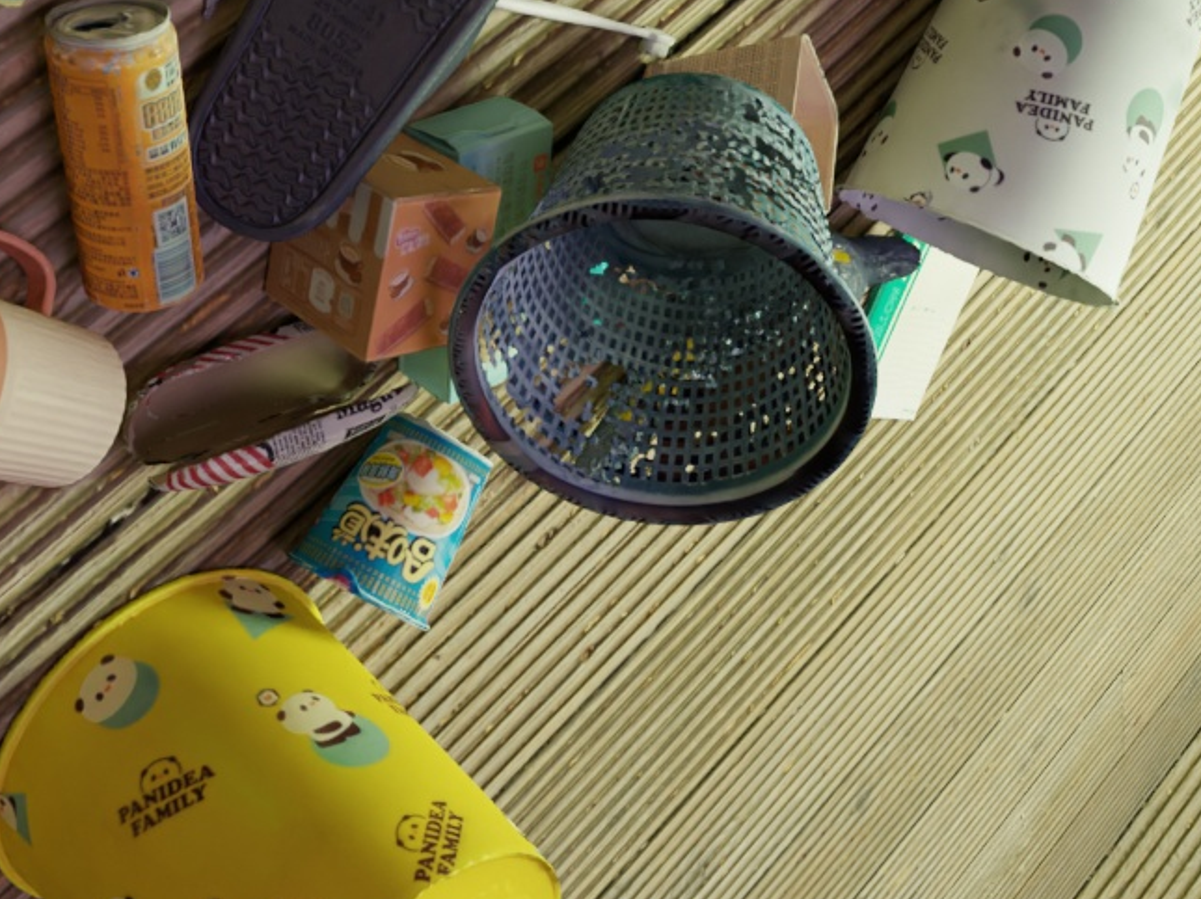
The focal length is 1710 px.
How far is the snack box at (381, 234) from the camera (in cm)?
92.9
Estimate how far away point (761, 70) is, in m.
1.05
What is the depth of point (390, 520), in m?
0.99
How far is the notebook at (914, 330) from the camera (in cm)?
149.6
